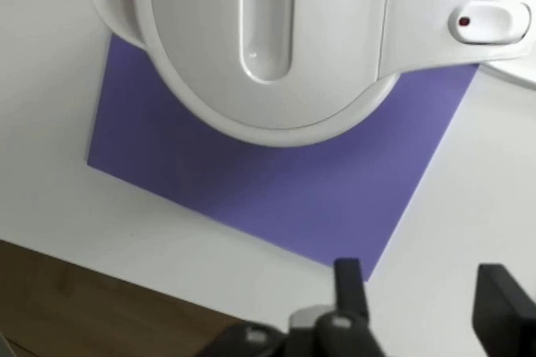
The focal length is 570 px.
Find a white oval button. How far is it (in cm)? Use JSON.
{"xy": [494, 23], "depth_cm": 24.2}
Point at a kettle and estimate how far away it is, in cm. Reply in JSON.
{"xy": [314, 37], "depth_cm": 24.2}
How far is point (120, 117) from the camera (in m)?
0.467
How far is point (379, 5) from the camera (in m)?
0.236
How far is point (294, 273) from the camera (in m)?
0.510
